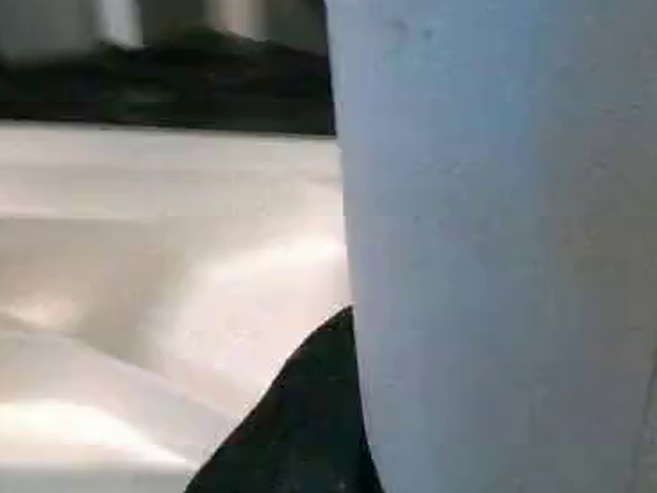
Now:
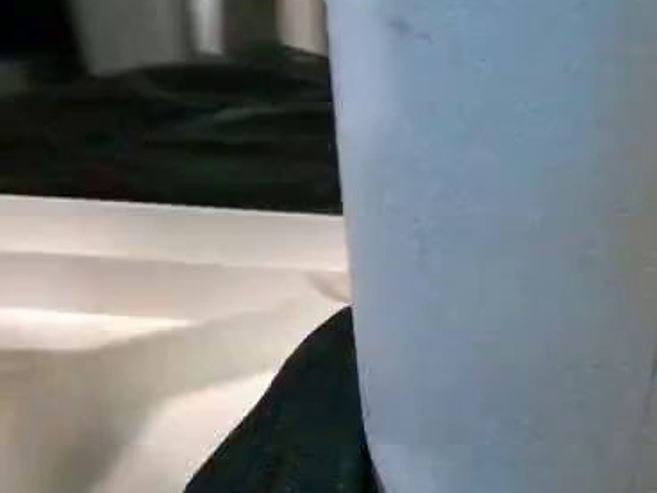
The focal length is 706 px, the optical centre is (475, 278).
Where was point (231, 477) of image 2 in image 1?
on the gripper
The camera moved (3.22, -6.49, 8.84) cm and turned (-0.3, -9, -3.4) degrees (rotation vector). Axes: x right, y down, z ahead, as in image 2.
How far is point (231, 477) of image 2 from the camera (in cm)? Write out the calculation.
Match in image 1: it moves with the camera, so can't triangulate
Estimated depth ≈ 6.6 cm
